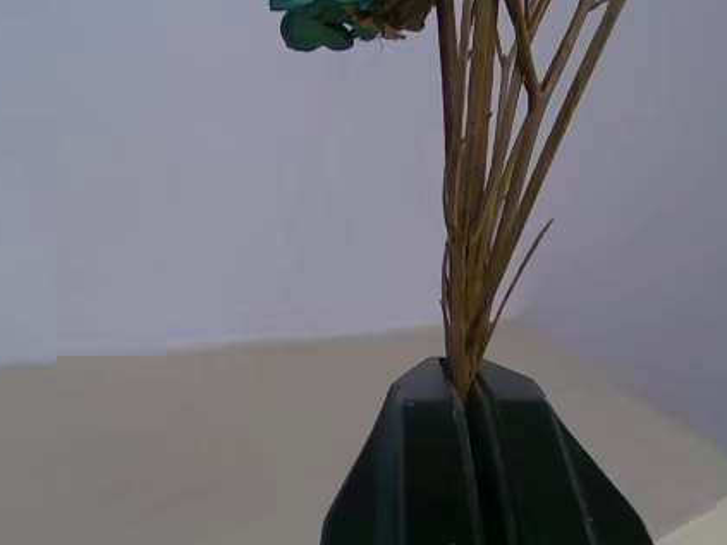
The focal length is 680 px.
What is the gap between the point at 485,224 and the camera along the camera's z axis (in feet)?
0.286

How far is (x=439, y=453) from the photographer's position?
70 millimetres

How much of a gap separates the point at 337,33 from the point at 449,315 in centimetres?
4.6

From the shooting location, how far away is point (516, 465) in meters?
0.068

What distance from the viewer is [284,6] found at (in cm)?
10.2

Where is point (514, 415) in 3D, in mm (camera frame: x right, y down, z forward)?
(17, 16, 74)

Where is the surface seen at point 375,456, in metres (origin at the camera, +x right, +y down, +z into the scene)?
(0.001, 0.020, 0.072)

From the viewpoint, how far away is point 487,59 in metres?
0.088

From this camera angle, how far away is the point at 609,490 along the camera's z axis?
6.7 centimetres

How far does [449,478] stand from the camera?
0.220ft

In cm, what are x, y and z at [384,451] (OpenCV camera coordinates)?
(0.2, 1.9, 7.2)

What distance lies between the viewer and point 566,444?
71mm

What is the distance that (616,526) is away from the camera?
0.063m
